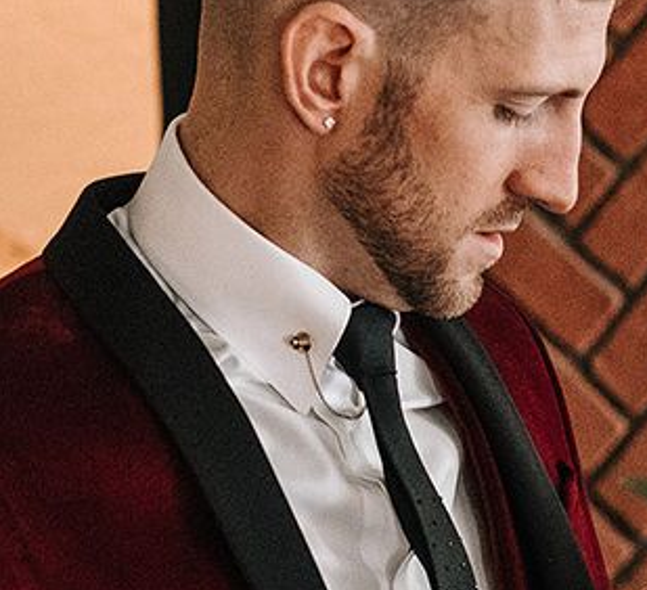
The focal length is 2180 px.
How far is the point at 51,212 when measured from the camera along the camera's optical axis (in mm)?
3759

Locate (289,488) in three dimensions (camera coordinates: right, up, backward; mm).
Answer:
(-24, -140, -1579)

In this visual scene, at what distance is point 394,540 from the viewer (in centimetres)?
159

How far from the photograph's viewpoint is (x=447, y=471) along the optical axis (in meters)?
1.68

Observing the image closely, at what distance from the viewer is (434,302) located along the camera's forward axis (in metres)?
1.61

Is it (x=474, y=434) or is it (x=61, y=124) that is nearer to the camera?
(x=474, y=434)

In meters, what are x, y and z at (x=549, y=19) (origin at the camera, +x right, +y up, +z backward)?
(0.16, 0.20, -1.58)

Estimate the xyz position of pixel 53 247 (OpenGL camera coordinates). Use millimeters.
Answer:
(-195, 34, -1604)

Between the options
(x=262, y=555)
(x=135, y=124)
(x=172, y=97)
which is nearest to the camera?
(x=262, y=555)

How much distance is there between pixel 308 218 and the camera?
1.61 meters

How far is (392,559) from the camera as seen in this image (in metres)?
1.59

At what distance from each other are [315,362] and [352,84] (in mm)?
206

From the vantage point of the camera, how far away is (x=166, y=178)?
63.8 inches

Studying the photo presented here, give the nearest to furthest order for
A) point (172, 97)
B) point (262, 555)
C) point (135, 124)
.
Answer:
point (262, 555) < point (172, 97) < point (135, 124)

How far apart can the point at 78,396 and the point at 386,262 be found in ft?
0.82

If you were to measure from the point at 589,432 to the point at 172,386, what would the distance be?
1656 millimetres

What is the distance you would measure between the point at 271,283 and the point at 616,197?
5.12ft

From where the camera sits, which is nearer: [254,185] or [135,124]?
[254,185]

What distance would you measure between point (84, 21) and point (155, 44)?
0.35 meters

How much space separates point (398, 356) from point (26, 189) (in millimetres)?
2127

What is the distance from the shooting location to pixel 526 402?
180 centimetres

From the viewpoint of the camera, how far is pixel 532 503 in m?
1.66

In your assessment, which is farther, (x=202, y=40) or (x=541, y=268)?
(x=541, y=268)
